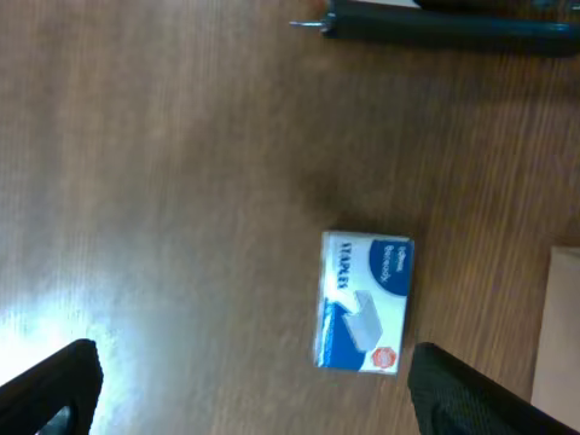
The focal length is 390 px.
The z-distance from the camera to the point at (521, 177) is 6 inches.
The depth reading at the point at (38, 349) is 6 inches.
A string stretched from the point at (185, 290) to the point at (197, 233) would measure 1 inch.
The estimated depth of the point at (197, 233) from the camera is 6 inches.
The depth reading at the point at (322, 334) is 6 inches.
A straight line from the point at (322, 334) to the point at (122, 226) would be 4 inches long.
